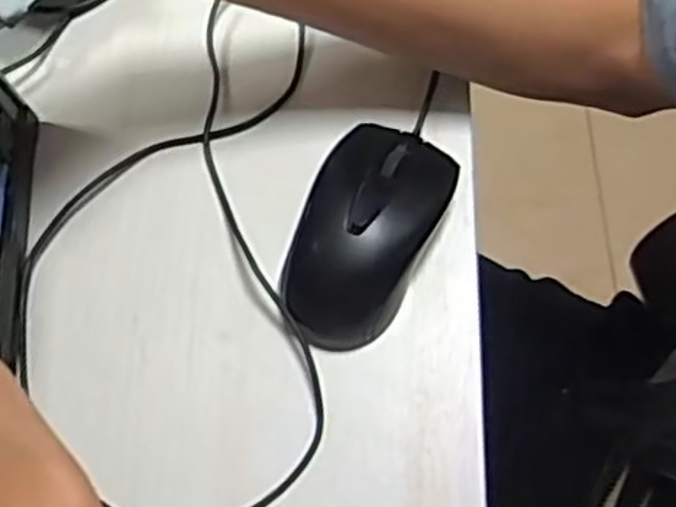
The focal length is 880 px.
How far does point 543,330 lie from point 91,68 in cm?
35.2

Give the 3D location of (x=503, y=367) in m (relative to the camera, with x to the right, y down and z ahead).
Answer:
(0.111, 0.076, 0.591)

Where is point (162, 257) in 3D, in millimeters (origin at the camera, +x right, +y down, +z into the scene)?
(-81, 2, 411)

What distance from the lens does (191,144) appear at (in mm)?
434

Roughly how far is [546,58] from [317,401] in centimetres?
18.6

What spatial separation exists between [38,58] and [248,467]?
0.232 m

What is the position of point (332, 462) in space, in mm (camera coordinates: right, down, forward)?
(-2, 90, 381)

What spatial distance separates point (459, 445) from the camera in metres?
0.387

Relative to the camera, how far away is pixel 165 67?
44.5cm

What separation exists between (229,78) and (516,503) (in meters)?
0.298

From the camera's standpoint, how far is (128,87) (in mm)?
444

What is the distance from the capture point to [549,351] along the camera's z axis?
23.74 inches

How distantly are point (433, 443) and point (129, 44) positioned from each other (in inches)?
9.74

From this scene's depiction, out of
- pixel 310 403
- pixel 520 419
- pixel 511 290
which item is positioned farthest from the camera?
pixel 511 290

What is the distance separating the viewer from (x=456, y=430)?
1.275ft

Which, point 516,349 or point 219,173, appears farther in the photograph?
point 516,349

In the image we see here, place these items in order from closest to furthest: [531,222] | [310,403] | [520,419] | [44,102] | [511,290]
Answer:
[310,403], [44,102], [520,419], [511,290], [531,222]

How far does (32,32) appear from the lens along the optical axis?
456 millimetres

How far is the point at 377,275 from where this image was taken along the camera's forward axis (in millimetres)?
396

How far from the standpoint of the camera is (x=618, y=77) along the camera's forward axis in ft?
1.317

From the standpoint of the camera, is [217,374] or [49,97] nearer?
[217,374]

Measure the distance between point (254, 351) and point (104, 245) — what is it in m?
0.087

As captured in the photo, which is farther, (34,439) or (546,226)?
(546,226)
